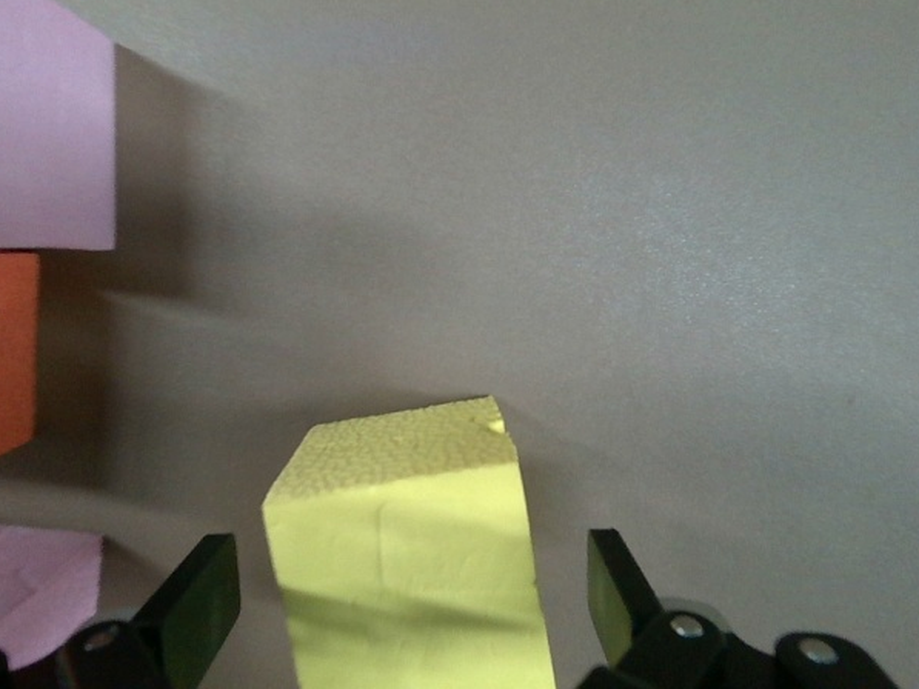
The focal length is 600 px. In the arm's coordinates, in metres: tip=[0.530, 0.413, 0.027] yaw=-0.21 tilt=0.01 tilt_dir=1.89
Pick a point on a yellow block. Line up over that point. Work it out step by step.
Yellow block: pixel (404, 552)
Where the gripper would land: (413, 539)
Error right in the picture ≈ 0.000 m
Error up in the picture ≈ 0.010 m (measured parallel to the ground, though from here the point appears below the landing spot)
Picture right, in the arm's axes = (cos(yaw), sin(yaw)) = (cos(-0.21), sin(-0.21)) = (0.978, -0.208)
Picture up, in the arm's axes = (-sin(yaw), cos(yaw)) = (0.208, 0.978)
Move = error right × picture right + error up × picture up = 0.000 × (0.978, -0.208) + 0.010 × (0.208, 0.978) = (0.002, 0.010) m
Goal = tip + move = (0.530, 0.413) + (0.002, 0.010) = (0.532, 0.423) m
Distance to move = √(0.002² + 0.010²) = 0.010 m
Lined up already (within 0.02 m)? 0.010 < 0.02, so yes
